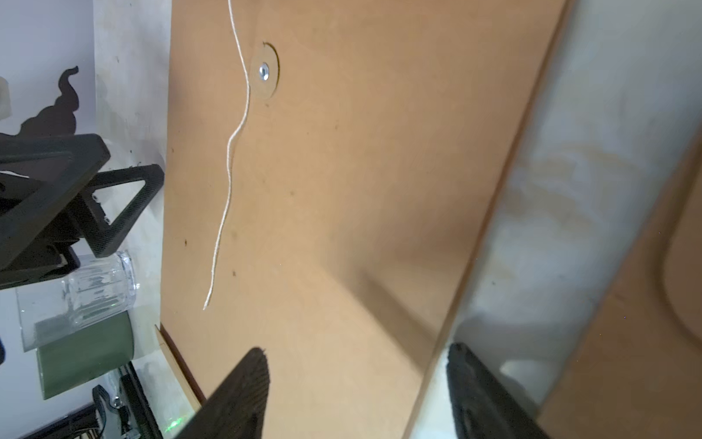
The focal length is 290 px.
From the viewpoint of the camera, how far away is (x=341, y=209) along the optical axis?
0.12 meters

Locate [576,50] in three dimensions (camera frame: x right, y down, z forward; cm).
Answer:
(5.3, -3.7, 6.5)

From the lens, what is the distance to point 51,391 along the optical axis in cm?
34.7

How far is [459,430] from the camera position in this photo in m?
0.10

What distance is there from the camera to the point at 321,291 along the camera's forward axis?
13.3 cm

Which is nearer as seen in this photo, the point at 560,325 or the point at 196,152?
the point at 560,325

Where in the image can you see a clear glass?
(81, 293)

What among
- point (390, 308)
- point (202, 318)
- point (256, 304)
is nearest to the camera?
point (390, 308)

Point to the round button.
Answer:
(263,71)

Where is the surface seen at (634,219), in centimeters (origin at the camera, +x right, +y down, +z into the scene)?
(6.3, 0.0, 6.4)

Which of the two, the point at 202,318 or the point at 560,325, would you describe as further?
the point at 202,318

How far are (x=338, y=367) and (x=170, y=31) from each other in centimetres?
23.8

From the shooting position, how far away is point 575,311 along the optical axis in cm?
7.4

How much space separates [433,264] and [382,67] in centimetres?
6.4

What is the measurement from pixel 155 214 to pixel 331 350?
23.6 centimetres

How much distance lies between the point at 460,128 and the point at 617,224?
0.04 meters

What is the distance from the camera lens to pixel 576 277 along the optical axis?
0.07 metres

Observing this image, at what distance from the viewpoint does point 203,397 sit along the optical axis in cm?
24.0

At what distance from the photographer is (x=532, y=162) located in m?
0.07

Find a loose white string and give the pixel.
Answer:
(229, 171)
